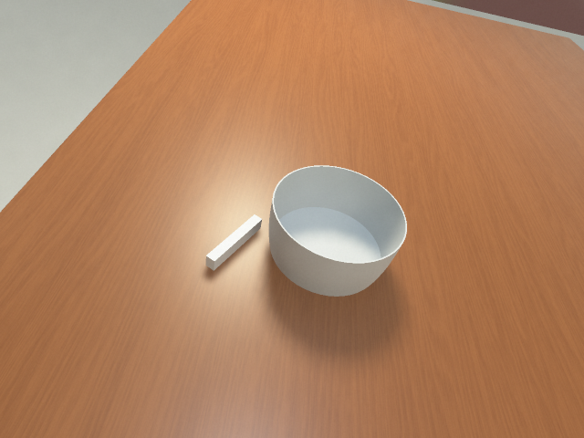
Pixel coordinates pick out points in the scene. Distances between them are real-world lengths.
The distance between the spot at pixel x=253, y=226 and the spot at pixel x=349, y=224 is 3.8 inches.
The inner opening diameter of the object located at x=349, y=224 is 4.3 inches.
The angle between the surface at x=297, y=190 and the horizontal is 85°.
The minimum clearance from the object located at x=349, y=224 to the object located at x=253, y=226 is 0.3 inches.
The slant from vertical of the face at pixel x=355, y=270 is 1°.
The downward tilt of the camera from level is 44°.
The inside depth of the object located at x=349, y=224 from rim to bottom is 1.9 inches.
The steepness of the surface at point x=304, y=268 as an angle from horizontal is 86°.
